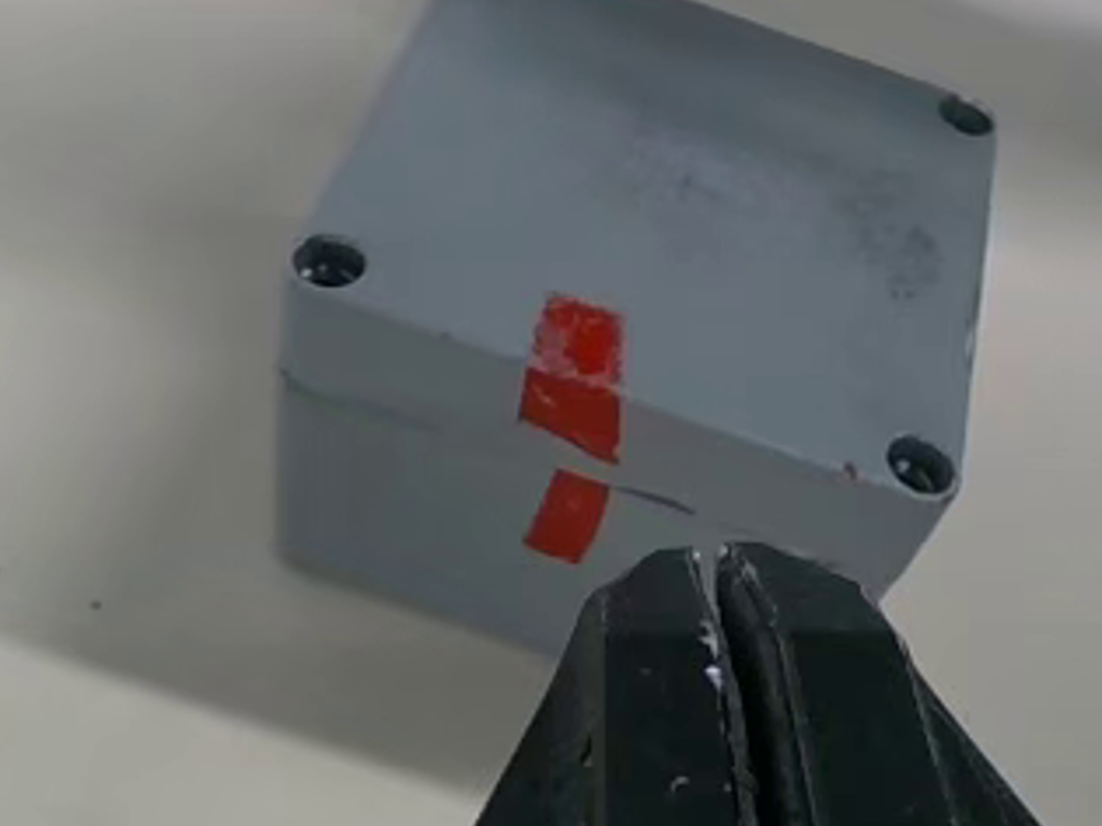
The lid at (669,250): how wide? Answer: The breadth of the lid at (669,250) is about 0.071 meters.
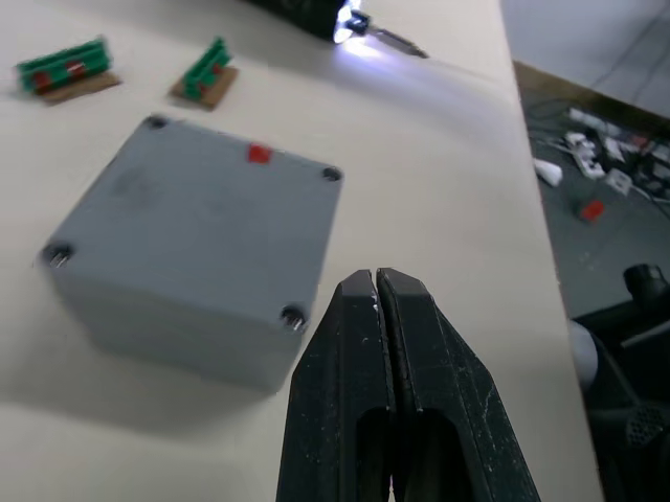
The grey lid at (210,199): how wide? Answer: The breadth of the grey lid at (210,199) is about 0.070 meters.
